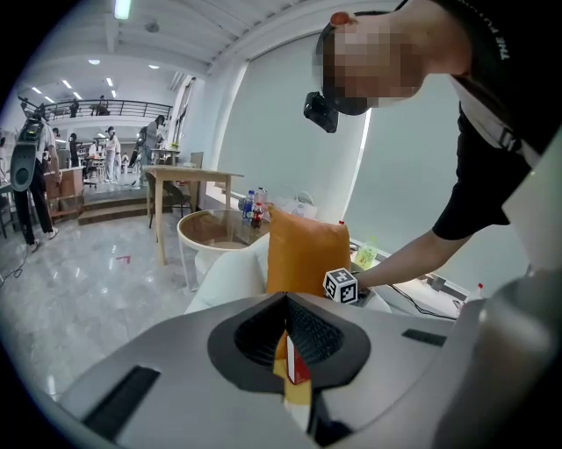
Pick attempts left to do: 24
> If you measured straight from the surface at 323,243 to the surface at 364,133 with a ruler, what would you get? I need it in centimetres. Number only.
83.5
> What's the as-the-crow-flies distance from the bottles at 256,210 to the surface at 311,166? I need it in centimetres. Number only.
58.7
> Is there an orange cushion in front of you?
Yes, an orange cushion is in front of you.
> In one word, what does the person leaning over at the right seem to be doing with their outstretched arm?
Reaching
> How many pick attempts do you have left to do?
You have 24 pick attempts left to do.
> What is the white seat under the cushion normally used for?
It is normally used for sitting on.
